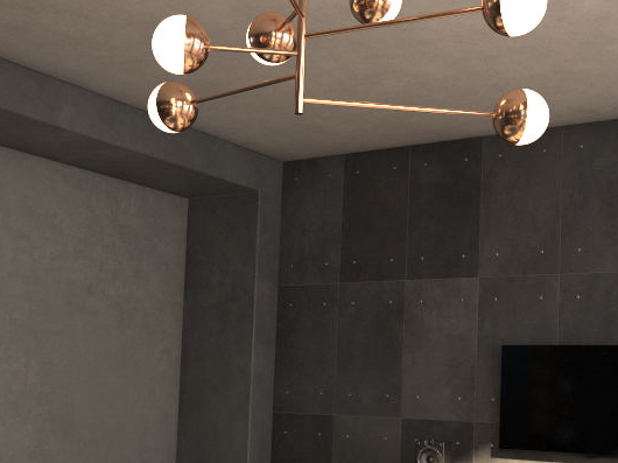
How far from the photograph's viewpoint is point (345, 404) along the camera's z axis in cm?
779

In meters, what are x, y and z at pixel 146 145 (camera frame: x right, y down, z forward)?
(-1.12, -0.59, 7.14)

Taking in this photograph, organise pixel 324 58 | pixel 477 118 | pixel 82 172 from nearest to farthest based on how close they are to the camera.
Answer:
1. pixel 324 58
2. pixel 477 118
3. pixel 82 172

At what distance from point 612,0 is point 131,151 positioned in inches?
131

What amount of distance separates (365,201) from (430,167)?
586 millimetres

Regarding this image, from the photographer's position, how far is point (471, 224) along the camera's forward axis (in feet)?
24.4

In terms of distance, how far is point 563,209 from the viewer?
23.2ft

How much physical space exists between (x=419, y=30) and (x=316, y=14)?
22.4 inches

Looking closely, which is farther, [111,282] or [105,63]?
[111,282]

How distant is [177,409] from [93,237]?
1641 mm

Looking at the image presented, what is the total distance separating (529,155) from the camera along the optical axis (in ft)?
23.9

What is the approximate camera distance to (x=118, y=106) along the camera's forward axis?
694cm

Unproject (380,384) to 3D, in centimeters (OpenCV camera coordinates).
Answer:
(54, 114, 765)

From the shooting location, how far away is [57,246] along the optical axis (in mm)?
7374

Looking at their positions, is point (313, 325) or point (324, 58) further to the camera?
point (313, 325)

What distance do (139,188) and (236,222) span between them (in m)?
0.81

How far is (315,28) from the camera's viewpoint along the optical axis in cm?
554

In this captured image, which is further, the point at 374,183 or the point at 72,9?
the point at 374,183

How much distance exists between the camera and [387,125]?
7331mm

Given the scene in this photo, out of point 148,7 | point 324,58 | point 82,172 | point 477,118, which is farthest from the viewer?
point 82,172

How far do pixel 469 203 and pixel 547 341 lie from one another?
116 cm

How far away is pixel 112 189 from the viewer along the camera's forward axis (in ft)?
25.9

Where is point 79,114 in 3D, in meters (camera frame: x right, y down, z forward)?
(-1.47, -0.74, 6.64)
